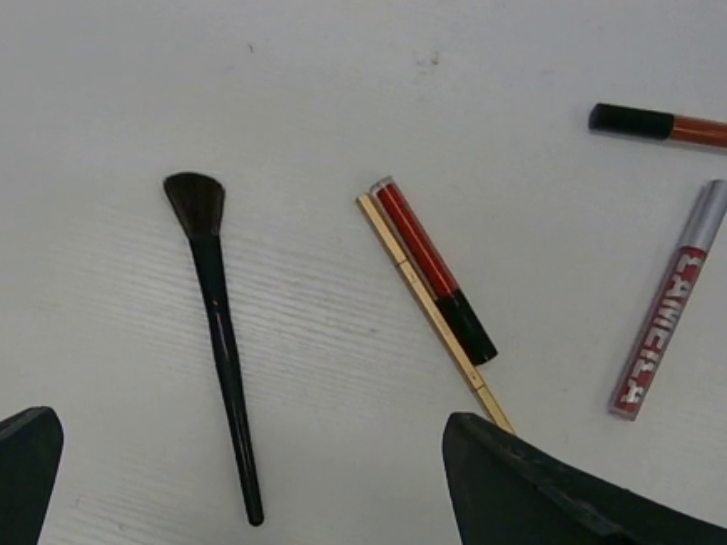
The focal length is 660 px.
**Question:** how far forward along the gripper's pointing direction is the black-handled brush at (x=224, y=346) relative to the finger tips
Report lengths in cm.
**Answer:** 11.8 centimetres.

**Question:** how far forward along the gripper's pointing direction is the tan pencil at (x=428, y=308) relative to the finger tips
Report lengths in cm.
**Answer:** 13.9 centimetres.

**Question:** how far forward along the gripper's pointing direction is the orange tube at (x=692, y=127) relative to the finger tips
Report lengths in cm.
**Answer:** 21.4 centimetres.

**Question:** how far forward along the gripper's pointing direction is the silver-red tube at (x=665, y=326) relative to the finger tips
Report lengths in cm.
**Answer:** 13.2 centimetres.

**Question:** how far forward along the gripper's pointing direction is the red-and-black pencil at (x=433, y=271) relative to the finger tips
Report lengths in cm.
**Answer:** 15.1 centimetres.

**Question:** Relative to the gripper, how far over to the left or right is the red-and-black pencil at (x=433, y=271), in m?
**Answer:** Right: 0.082 metres.

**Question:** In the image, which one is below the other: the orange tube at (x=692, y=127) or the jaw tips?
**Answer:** The jaw tips.

